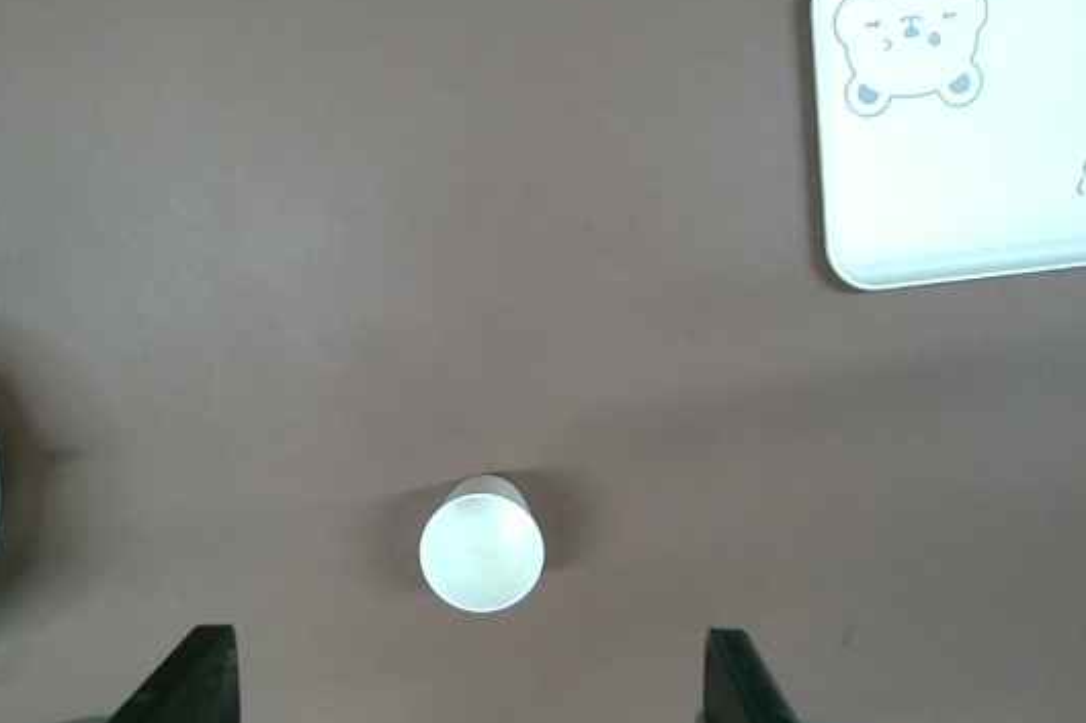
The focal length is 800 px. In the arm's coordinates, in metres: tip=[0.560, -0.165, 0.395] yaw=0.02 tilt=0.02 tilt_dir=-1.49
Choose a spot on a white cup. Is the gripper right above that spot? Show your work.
White cup: pixel (503, 568)
Where the gripper would land: (506, 399)
Error right in the picture ≈ -0.003 m
Error up in the picture ≈ -0.093 m
Picture right, in the arm's axes = (cos(yaw), sin(yaw)) = (cos(0.02), sin(0.02)) = (1.000, 0.020)
Picture up, in the arm's axes = (-sin(yaw), cos(yaw)) = (-0.020, 1.000)
Move = error right * picture right + error up * picture up = -0.003 * (1.000, 0.020) + (-0.093) * (-0.020, 1.000) = (-0.001, -0.093) m
New position = tip + move = (0.560, -0.165) + (-0.001, -0.093) = (0.559, -0.258) m
Distance to move = sqrt((-0.001)^2 + (-0.093)^2) = 0.093 m
Lined up (within 0.02 m)? 0.093 >= 0.02, so no
